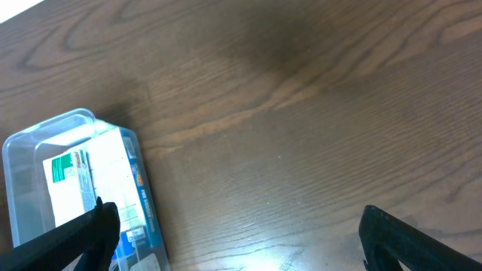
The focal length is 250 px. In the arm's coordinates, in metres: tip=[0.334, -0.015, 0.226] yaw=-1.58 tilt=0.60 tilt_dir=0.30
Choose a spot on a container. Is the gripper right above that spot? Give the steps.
Container: pixel (46, 139)
Where the gripper would land: (275, 185)
Offset right in the picture: about -0.296 m
Offset up in the picture: about 0.056 m
Picture right, in the arm's axes = (cos(yaw), sin(yaw)) = (cos(-1.58), sin(-1.58)) = (-0.009, -1.000)
Picture up, in the arm's axes = (-sin(yaw), cos(yaw)) = (1.000, -0.009)
Move = offset right * picture right + offset up * picture up = -0.296 * (-0.009, -1.000) + 0.056 * (1.000, -0.009) = (0.059, 0.295) m
Target = tip + move = (0.334, -0.015) + (0.059, 0.295) = (0.393, 0.280) m
Distance to move = sqrt(0.059^2 + 0.295^2) = 0.301 m
Lined up (within 0.02 m)? 0.301 >= 0.02, so no
